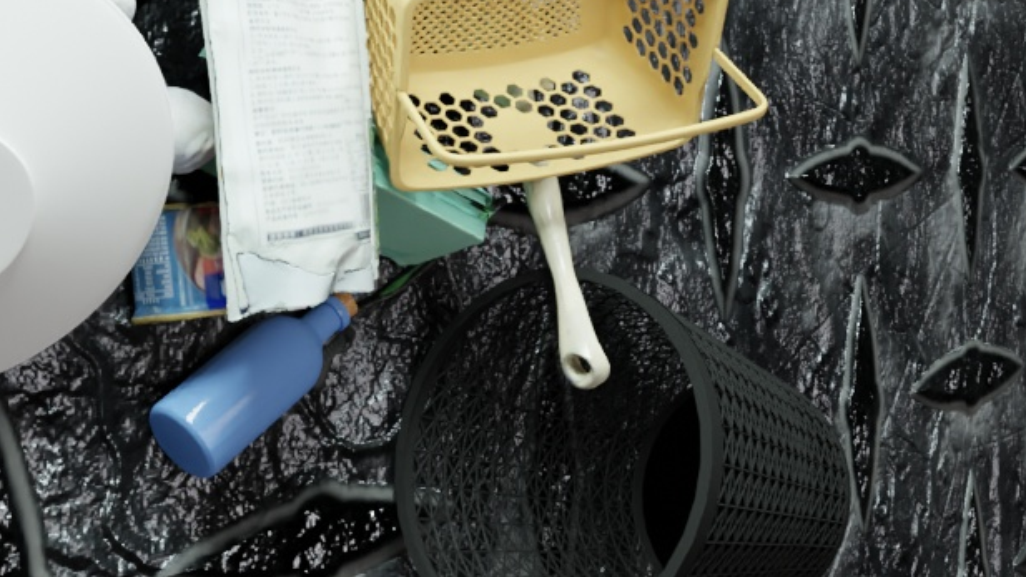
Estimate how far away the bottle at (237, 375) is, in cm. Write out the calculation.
Edge pixels: (162, 450), (347, 296)
Physical span parallel to the image plane ≈ 13.1 cm
Span in pixels = √((347 − 162)² + (450 − 296)²) = 241 px
Focal length ≈ 1530 px
Distance = focal length × physical span / span in pixels = 1530 × 13.1 / 241 = 83.2 cm
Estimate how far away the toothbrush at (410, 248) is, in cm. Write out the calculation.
Edge pixels: (385, 176), (329, 367)
Physical span parallel to the image plane ≈ 12.1 cm
Span in pixels = √((385 − 329)² + (367 − 176)²) = 199 px
Distance = focal length × physical span / span in pixels = 1530 × 12.1 / 199 = 93.0 cm
